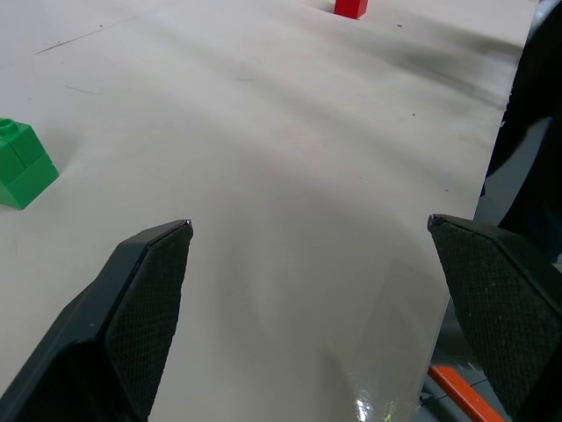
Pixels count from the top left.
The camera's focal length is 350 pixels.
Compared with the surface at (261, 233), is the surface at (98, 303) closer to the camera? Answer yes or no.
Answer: yes
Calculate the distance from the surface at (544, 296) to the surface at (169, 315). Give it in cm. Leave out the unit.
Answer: 7.7
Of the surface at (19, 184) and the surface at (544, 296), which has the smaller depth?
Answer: surface at (544, 296)
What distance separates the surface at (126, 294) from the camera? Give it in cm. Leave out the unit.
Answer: 6.4
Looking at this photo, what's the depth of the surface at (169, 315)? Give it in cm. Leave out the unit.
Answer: 8.2
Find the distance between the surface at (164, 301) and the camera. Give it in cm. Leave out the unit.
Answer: 7.9
